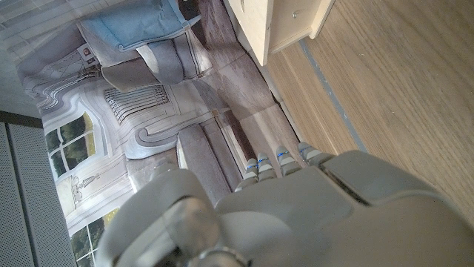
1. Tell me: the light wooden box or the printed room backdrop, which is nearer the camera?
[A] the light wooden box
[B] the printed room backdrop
A
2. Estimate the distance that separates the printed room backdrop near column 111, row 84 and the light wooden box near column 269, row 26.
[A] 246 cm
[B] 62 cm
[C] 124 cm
B
